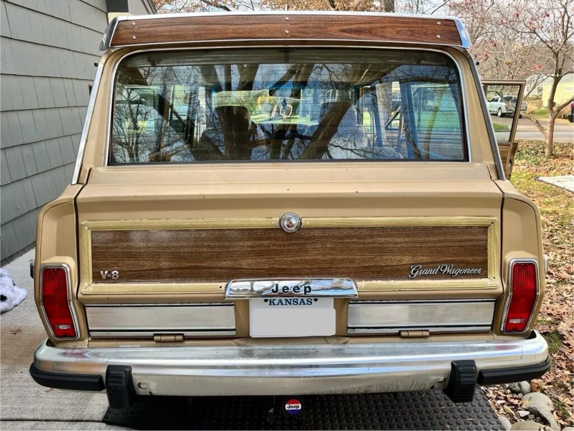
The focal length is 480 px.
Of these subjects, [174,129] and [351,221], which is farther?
[174,129]

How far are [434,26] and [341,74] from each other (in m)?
0.50

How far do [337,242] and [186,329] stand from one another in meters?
0.77

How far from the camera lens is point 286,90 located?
2.49 m

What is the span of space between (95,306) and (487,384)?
1.75 meters

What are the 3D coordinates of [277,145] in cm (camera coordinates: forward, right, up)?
(244, -5, 35)

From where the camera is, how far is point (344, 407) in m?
2.89

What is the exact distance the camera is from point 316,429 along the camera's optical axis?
268 centimetres

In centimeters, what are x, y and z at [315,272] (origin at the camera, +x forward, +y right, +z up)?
(210, 12, -25)

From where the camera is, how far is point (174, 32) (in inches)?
92.8

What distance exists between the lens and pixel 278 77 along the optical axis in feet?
8.13

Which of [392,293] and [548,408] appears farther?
[548,408]

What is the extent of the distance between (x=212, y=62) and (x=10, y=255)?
3.63 metres

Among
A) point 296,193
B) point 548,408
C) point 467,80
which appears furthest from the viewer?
point 548,408

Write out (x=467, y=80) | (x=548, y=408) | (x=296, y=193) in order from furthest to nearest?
(x=548, y=408) > (x=467, y=80) > (x=296, y=193)

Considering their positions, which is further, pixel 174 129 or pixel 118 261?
pixel 174 129

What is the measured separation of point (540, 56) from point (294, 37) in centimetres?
1190

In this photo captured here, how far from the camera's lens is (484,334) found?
220cm

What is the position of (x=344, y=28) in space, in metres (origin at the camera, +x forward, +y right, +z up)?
(2.36, 0.28, 0.92)

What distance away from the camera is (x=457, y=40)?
2.35 m

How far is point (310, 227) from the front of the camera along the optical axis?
206 cm

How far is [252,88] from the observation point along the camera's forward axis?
2.50m

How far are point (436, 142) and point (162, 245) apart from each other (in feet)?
4.70
